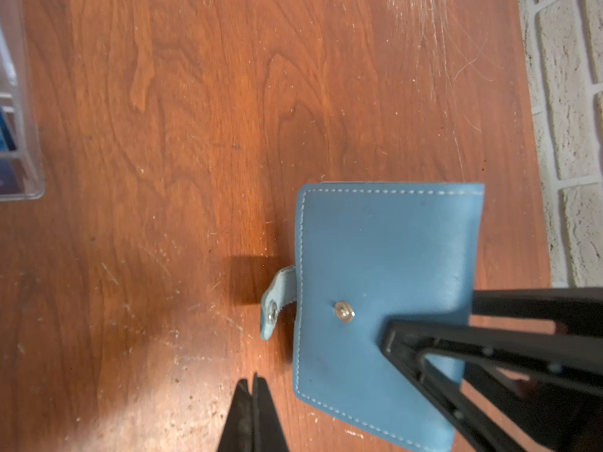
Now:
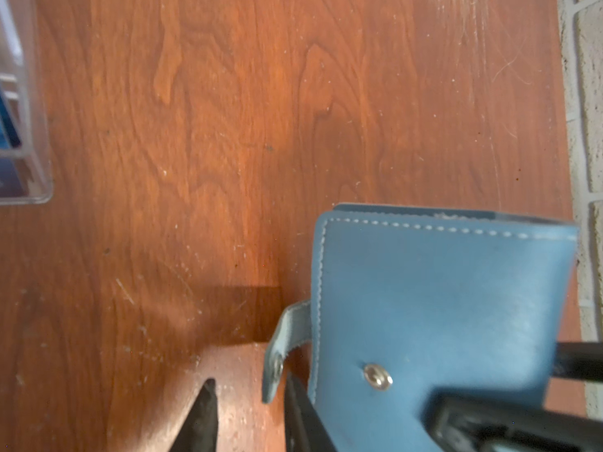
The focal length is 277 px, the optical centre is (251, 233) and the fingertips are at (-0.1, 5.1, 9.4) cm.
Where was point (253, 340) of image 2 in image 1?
[228, 316]
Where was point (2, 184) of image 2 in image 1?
[2, 182]
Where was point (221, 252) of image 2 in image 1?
[195, 239]
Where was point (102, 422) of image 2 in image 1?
[92, 386]
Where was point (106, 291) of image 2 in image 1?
[93, 273]
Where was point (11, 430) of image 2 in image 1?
[14, 391]
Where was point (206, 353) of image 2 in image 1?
[185, 328]
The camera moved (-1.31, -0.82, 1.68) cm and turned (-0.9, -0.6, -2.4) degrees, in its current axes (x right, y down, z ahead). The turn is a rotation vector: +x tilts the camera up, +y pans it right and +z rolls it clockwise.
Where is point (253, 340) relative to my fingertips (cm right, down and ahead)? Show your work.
In image 1: (228, 316)
Lens distortion: small
Corrected for the turn = (228, 316) rotated by (0.9, 0.6, 2.4) degrees = (228, 310)
Shift in y = 310 - 340 = -30 px
Pixels from centre = 310 - 233 = 77 px
Depth = (focal length * move down - pixels from centre * move ahead) / shift = (277 * (-0.82) - 77 * 1.68) / (-30) = (-227.14 - 129.36) / (-30) = -356.5 / (-30) = 11.9 cm
Right of the camera: about 0.1 cm
Down from the camera: about 4.3 cm
From the fingertips = (right, down, depth) - fingertips = (0.1, 4.3, 11.9) - (-0.1, 5.1, 9.4) = (0.2, -0.8, 2.5) cm
Is that point where the fingertips would close? no
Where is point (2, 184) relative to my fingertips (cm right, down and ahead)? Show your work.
In image 1: (2, 182)
Lens distortion: small
Corrected for the turn = (2, 182) rotated by (0.9, 0.6, 2.4) degrees = (9, 168)
Shift in y = 168 - 184 = -16 px
Pixels from centre = 168 - 233 = -65 px
Depth = (focal length * move down - pixels from centre * move ahead) / shift = (277 * (-0.82) - (-65) * 1.68) / (-16) = (-227.14 - (-109.2)) / (-16) = -117.94 / (-16) = 7.4 cm
Right of the camera = (x - centre x) * depth / focal length = (2 - 251) * 7.4 / 277 = -6.7 cm
Down from the camera = (y - centre y) * depth / focal length = (184 - 233) * 7.4 / 277 = -1.3 cm
From the fingertips = (right, down, depth) - fingertips = (-6.7, -1.3, 7.4) - (-0.1, 5.1, 9.4) = (-6.6, -6.4, -2.0) cm
Is that point where the fingertips would close? no
